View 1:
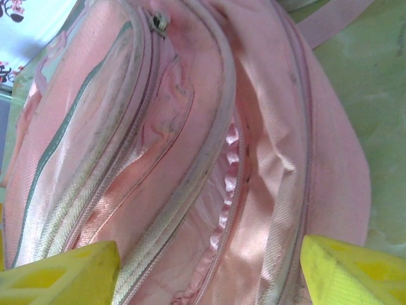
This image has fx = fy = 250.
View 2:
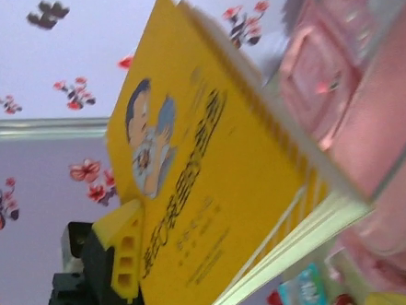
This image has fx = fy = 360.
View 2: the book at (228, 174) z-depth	160 millimeters
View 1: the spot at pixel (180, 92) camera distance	128 millimeters
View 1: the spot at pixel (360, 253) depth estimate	74 millimeters
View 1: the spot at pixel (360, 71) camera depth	177 millimeters
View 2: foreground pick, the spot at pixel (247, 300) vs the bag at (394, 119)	The bag at (394, 119)
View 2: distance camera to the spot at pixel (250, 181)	147 millimeters
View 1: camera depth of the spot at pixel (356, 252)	74 millimeters
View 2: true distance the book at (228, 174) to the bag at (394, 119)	225 millimeters
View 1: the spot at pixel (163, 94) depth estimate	124 millimeters
